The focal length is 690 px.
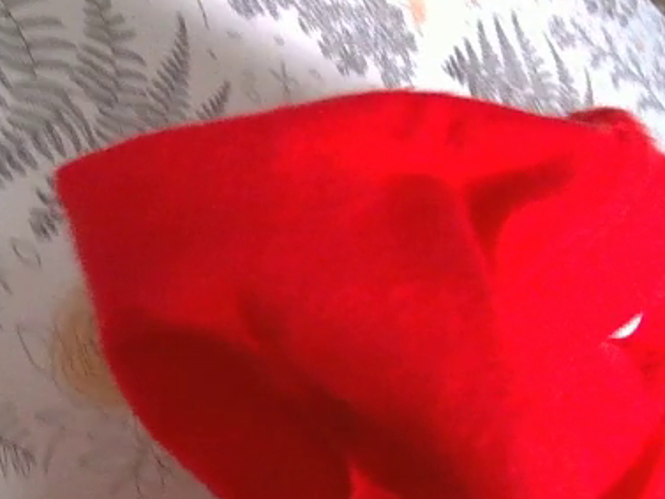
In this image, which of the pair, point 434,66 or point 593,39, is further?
point 593,39

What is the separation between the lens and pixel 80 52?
8.57 inches

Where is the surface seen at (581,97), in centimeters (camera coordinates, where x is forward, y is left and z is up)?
(42.6, -15.0, 9.2)

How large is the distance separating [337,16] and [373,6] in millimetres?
26

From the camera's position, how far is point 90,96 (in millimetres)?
216

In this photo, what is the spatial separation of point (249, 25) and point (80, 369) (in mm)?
148

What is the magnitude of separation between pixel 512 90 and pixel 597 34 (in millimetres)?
128

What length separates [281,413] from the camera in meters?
0.081

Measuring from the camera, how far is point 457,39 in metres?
0.357

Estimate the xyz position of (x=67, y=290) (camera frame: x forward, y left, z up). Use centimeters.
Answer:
(19.5, 7.6, -1.2)

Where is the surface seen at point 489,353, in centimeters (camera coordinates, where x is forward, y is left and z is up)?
(7.8, -1.8, -1.2)

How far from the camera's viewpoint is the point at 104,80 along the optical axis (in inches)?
8.70

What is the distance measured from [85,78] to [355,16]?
137 mm

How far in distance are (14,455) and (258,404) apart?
124 millimetres

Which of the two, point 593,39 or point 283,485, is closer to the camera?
point 283,485

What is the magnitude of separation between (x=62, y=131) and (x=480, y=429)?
0.569 feet

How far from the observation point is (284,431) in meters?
0.081

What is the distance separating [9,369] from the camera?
7.03 inches

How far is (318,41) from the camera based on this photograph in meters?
0.290

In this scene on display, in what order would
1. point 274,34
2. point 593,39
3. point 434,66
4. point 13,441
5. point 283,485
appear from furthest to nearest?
point 593,39 > point 434,66 > point 274,34 > point 13,441 > point 283,485

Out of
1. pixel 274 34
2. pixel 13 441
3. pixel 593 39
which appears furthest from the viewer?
pixel 593 39

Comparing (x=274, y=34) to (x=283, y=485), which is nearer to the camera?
(x=283, y=485)

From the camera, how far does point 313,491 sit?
79mm
